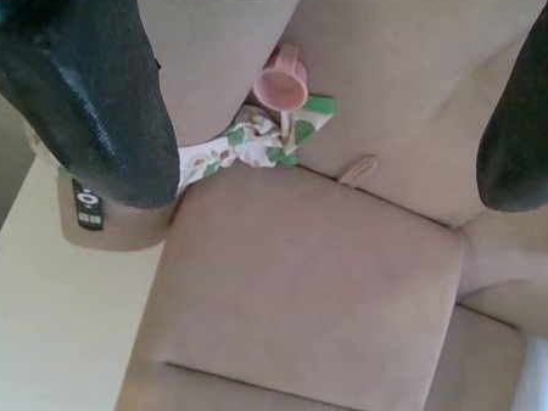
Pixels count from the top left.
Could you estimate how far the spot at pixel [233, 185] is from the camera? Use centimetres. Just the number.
87.4

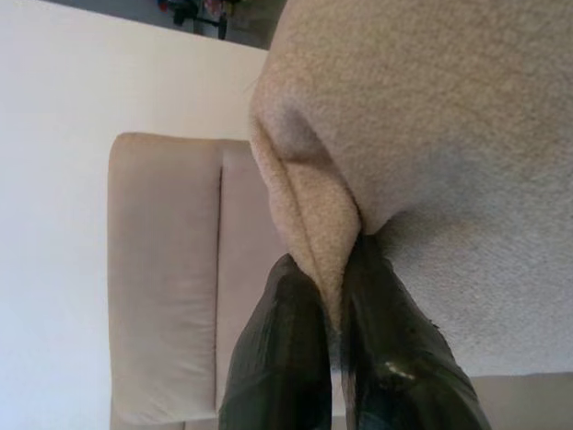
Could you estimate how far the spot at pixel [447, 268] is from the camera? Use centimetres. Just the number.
9.5

